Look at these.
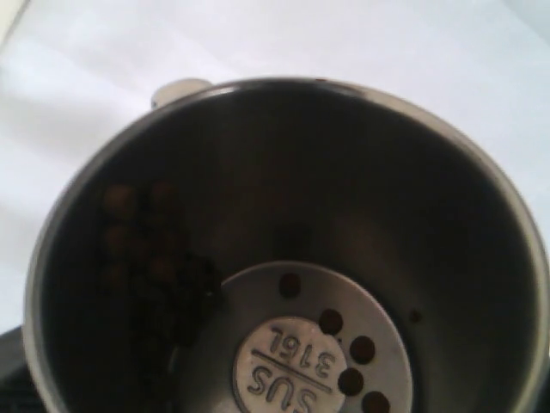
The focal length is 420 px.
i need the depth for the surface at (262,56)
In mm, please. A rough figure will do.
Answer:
417 millimetres
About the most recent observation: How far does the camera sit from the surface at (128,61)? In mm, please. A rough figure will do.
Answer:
420 millimetres
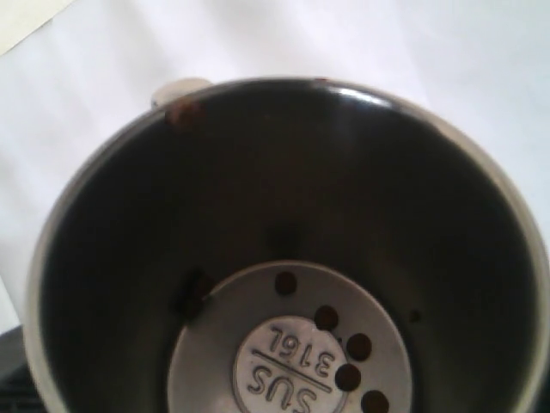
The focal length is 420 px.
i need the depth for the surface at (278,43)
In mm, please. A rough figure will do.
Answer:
430 millimetres
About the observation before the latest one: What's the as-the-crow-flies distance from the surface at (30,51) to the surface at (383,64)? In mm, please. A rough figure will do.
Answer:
347 millimetres
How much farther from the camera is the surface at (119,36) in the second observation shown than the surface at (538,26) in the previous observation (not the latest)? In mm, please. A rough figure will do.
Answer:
67 millimetres
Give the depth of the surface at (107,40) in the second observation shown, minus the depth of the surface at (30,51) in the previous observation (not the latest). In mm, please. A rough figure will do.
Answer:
65 millimetres
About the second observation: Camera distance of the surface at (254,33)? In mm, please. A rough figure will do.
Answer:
436 millimetres
